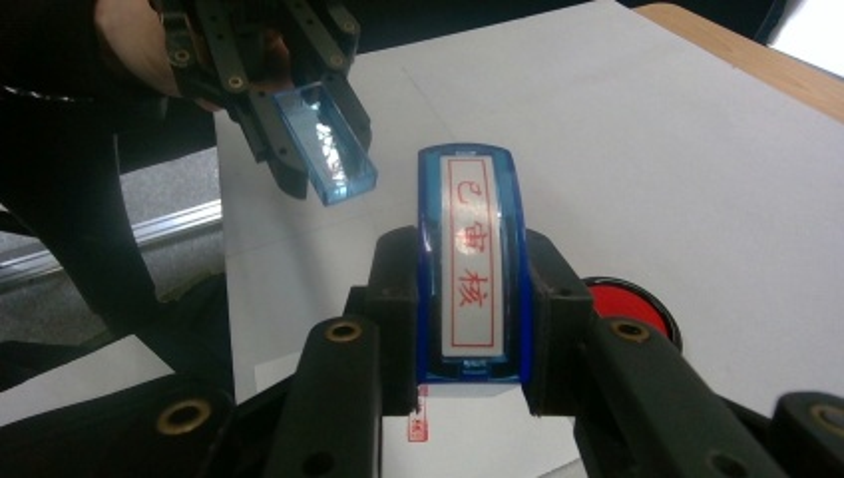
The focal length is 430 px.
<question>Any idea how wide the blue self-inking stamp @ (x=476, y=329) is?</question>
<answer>0.8 inches</answer>
